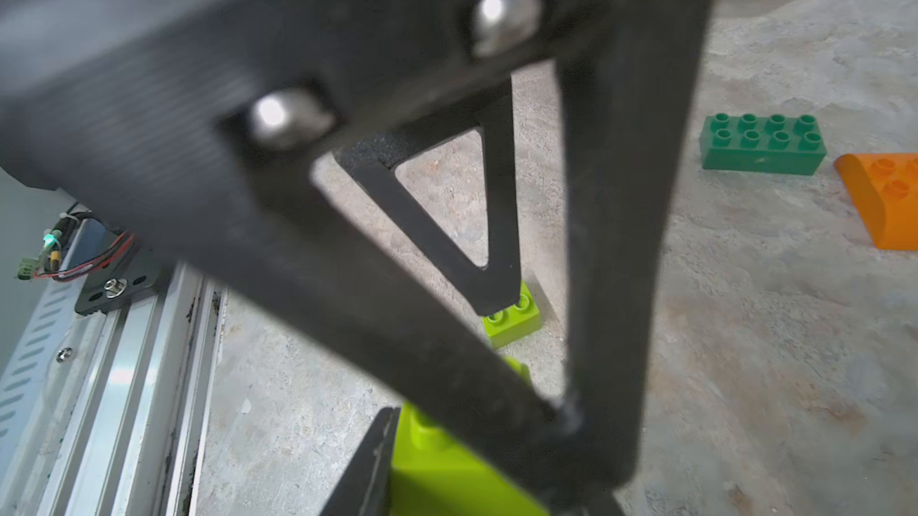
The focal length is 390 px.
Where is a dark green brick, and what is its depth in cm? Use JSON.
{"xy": [763, 144], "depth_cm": 25.5}
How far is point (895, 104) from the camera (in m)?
0.27
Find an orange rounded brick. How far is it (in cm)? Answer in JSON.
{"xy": [899, 200], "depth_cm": 21.0}
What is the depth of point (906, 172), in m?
0.22
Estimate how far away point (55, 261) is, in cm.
31.8
